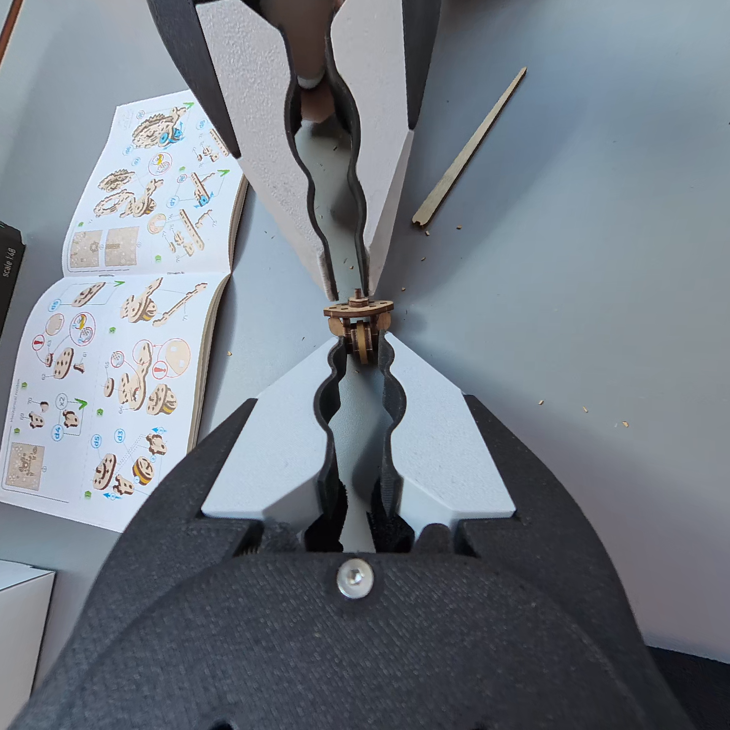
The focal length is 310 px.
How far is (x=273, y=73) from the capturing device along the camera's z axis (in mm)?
104

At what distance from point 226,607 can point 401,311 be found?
5.28 inches

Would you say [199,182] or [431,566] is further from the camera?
[199,182]

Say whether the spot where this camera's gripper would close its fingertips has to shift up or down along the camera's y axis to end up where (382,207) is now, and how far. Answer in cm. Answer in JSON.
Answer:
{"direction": "up", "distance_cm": 4.9}

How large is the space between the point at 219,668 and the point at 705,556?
15.9cm

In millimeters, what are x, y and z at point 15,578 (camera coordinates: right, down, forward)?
(-185, 113, 162)

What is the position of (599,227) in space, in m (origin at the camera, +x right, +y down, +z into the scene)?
(0.109, -0.064, 0.142)

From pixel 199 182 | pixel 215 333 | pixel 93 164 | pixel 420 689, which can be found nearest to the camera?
pixel 420 689

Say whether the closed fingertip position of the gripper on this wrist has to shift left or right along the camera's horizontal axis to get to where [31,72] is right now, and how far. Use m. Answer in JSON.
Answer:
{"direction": "left", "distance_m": 0.329}

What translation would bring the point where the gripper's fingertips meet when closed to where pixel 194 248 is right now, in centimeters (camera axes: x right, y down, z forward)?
(-10.7, -5.9, 4.2)

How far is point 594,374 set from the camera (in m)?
0.130

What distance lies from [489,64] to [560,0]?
0.169 ft

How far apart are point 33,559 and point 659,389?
334mm

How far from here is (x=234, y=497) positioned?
67mm

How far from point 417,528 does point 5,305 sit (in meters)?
0.336

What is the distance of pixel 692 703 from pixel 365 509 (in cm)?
11.4

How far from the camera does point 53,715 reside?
0.041m

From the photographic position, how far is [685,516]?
0.113m

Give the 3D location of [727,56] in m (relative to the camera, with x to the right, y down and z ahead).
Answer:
(0.171, -0.145, 0.144)

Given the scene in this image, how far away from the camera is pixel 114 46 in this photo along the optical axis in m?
0.276

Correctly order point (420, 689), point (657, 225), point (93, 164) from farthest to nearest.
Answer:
point (93, 164), point (657, 225), point (420, 689)

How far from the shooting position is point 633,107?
150 millimetres

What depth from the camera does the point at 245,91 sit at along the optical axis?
0.105 metres

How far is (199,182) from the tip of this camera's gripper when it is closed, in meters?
0.163

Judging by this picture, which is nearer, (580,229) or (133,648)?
(133,648)

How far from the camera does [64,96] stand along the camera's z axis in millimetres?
279

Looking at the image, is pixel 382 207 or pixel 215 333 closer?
pixel 382 207
